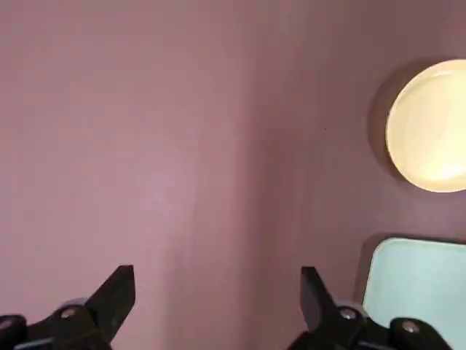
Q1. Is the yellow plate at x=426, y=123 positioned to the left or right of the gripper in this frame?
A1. Right.

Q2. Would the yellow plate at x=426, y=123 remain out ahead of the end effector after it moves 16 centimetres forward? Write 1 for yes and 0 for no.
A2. 1

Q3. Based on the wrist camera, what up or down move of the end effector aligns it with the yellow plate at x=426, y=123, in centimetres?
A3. Up 9.9 centimetres.

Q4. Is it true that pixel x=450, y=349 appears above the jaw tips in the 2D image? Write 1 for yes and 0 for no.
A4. 0.

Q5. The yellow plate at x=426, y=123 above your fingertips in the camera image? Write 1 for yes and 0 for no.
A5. 1.

